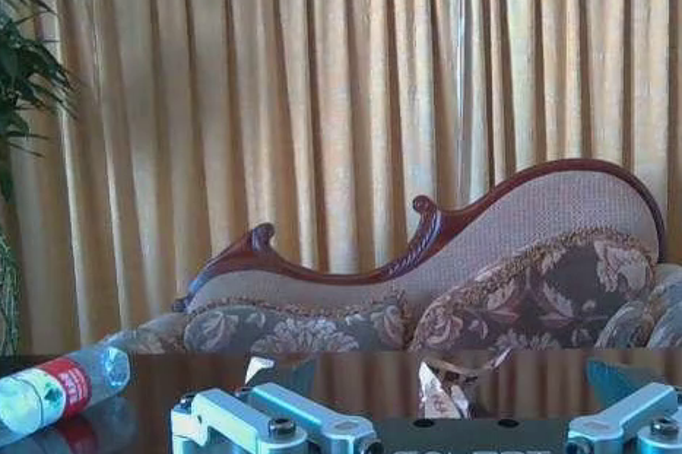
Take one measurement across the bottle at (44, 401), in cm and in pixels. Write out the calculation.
Physical size ≈ 5.9 cm
Edge pixels: (32, 368), (53, 423)
Size in pixels = √((53 − 32)² + (423 − 368)²) = 59 px
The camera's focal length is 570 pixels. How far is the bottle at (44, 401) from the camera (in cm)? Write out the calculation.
Depth = focal length × physical size ÷ size in pixels = 570 × 5.9 ÷ 59 = 57.0 cm
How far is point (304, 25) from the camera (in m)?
2.423
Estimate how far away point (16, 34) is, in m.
1.980
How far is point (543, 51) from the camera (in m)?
2.426
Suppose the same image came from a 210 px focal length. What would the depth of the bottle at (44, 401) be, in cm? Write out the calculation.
Depth = focal length × physical size ÷ size in pixels = 210 × 5.9 ÷ 59 = 21.0 cm
